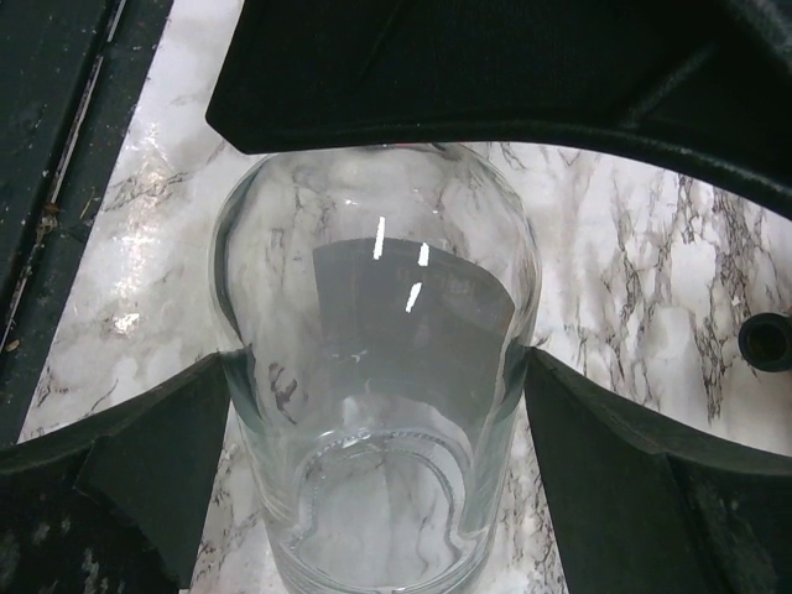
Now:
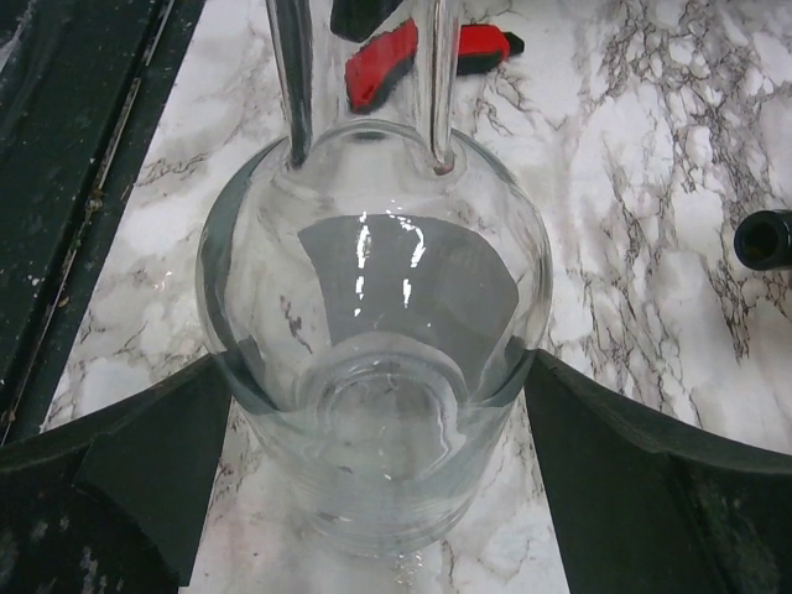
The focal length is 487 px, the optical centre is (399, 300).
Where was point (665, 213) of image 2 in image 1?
[663, 265]
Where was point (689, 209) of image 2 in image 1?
[686, 262]
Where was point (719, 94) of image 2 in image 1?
hidden
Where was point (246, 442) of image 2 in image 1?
[230, 516]
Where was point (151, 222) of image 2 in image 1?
[121, 257]
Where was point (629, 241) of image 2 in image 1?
[626, 296]
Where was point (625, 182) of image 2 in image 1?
[630, 229]
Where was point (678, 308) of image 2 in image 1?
[664, 367]
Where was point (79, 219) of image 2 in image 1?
[30, 244]
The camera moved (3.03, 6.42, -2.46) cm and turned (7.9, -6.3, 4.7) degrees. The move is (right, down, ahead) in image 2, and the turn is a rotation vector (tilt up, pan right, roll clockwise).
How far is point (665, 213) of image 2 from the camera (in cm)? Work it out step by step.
Same point in image 1: (663, 265)
Lens distortion: small
With the camera's turn undone = (663, 265) rotated by (-7.9, 6.3, -4.7) degrees = (735, 307)
Parallax in y = 307 - 213 = 94 px
Pixels from centre = 307 - 300 = 7 px
Depth = (focal length * move down - pixels from centre * move ahead) / parallax = (487 * 6.42 - 7 * (-2.46)) / 94 = (3126.54 - (-17.22)) / 94 = 3143.76 / 94 = 33.4 cm
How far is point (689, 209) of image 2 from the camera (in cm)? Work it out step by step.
Same point in image 1: (686, 262)
Lens distortion: small
With the camera's turn undone = (686, 262) rotated by (-7.9, 6.3, -4.7) degrees = (760, 302)
Parallax in y = 302 - 209 = 93 px
Pixels from centre = 302 - 300 = 2 px
Depth = (focal length * move down - pixels from centre * move ahead) / parallax = (487 * 6.42 - 2 * (-2.46)) / 93 = (3126.54 - (-4.92)) / 93 = 3131.46 / 93 = 33.7 cm
